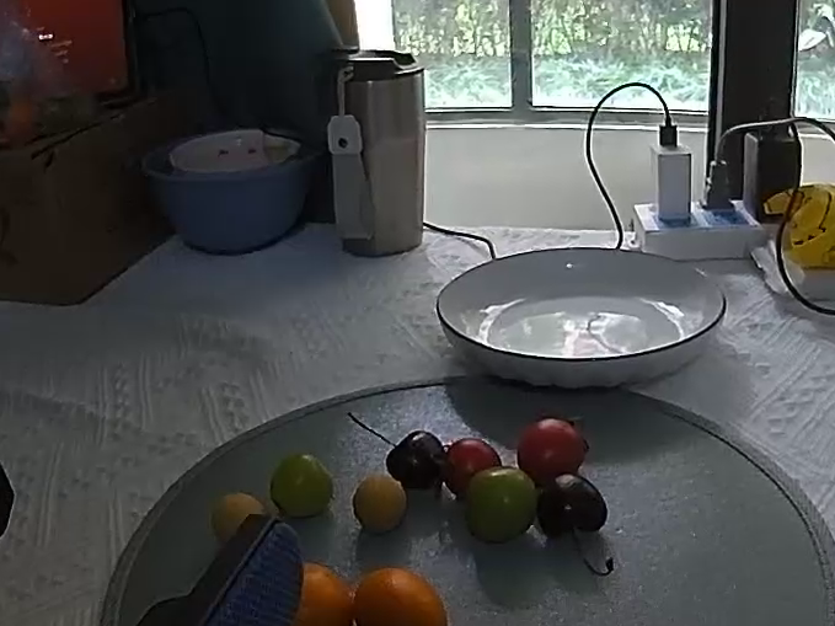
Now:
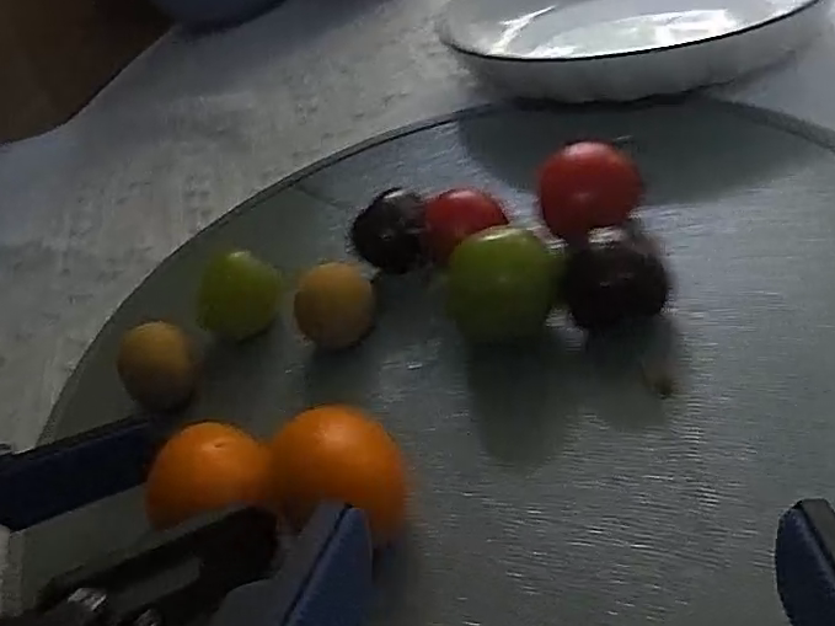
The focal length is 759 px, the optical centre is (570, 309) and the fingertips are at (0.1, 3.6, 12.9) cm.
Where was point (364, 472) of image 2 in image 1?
[426, 608]
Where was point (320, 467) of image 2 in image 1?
[397, 602]
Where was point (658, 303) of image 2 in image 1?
[599, 523]
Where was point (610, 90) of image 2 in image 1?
[562, 380]
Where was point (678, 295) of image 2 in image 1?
[608, 520]
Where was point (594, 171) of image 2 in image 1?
[557, 438]
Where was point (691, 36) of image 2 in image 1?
[622, 348]
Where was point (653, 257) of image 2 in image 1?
[597, 495]
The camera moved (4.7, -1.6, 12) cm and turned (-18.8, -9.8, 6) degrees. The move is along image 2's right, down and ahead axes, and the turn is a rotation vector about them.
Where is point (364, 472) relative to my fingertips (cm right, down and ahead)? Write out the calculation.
In image 1: (426, 608)
Lens distortion: noticeable, but triangulation still works here
With the camera's turn undone = (426, 608) rotated by (18.8, 9.8, -6) degrees = (581, 348)
Parallax in x = 581 - 364 = 217 px
Pixels from centre = 581 - 570 = 11 px
Depth = (focal length * move right - pixels from centre * move ahead) / parallax = (759 * 4.7 - 11 * 12) / 217 = (3567.3 - 132) / 217 = 3435.3 / 217 = 15.8 cm
Right of the camera ~ -4.5 cm
Down from the camera ~ 3.6 cm
Offset = (right, down, depth) - fingertips = (-4.5, 3.6, 15.8) - (0.1, 3.6, 12.9) = (-4.6, 0.0, 2.9) cm
Would closing now pinch that exact spot? no
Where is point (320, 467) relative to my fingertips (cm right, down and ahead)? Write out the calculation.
In image 1: (397, 602)
Lens distortion: noticeable, but triangulation still works here
With the camera's turn undone = (397, 602) rotated by (18.8, 9.8, -6) degrees = (554, 345)
Parallax in x = 554 - 320 = 234 px
Pixels from centre = 554 - 570 = -16 px
Depth = (focal length * move right - pixels from centre * move ahead) / parallax = (759 * 4.7 - (-16) * 12) / 234 = (3567.3 - (-192)) / 234 = 3759.3 / 234 = 16.1 cm
Right of the camera ~ -5.6 cm
Down from the camera ~ 3.6 cm
Offset = (right, down, depth) - fingertips = (-5.6, 3.6, 16.1) - (0.1, 3.6, 12.9) = (-5.7, 0.0, 3.2) cm
Would closing now pinch that exact spot? no
